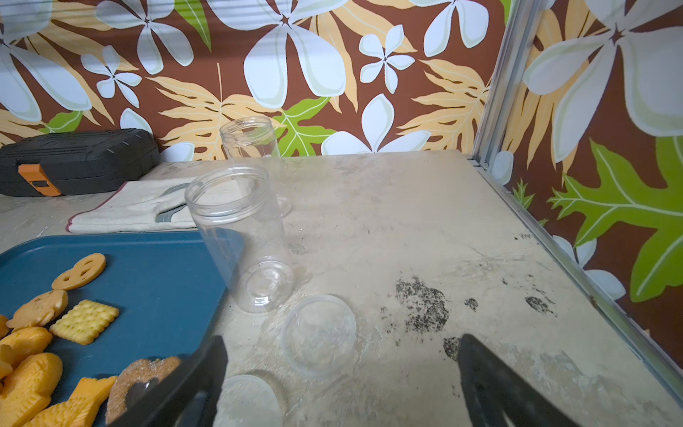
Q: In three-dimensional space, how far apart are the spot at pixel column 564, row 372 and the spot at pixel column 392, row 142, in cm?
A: 41.8 centimeters
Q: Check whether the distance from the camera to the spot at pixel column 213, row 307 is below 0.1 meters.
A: No
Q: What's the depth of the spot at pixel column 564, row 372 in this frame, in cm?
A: 18.2 centimeters
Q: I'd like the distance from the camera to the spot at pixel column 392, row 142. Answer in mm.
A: 510 millimeters
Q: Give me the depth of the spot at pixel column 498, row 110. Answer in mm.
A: 440 millimeters
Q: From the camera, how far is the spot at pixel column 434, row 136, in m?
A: 0.501 meters
